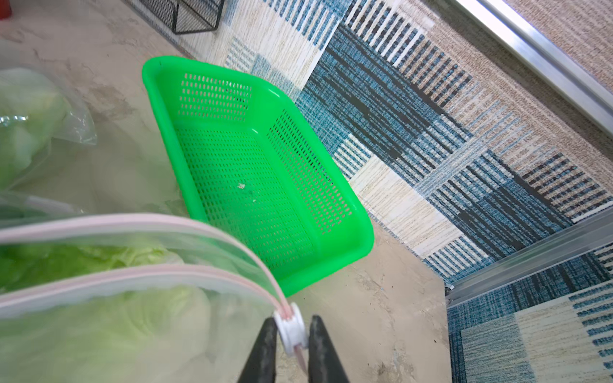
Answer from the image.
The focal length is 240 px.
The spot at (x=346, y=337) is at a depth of 37 cm.
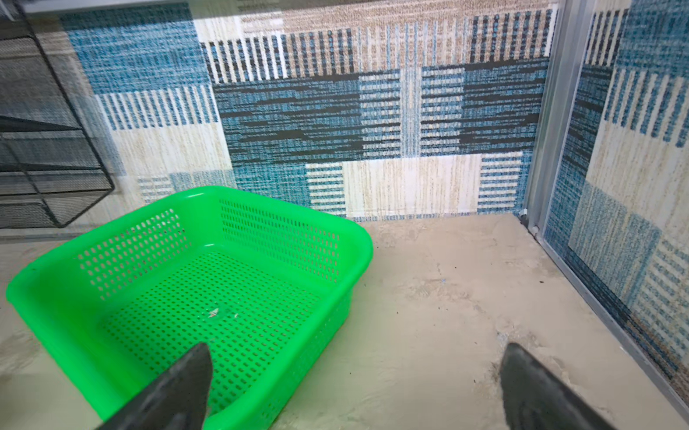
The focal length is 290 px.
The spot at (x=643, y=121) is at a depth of 31 cm.
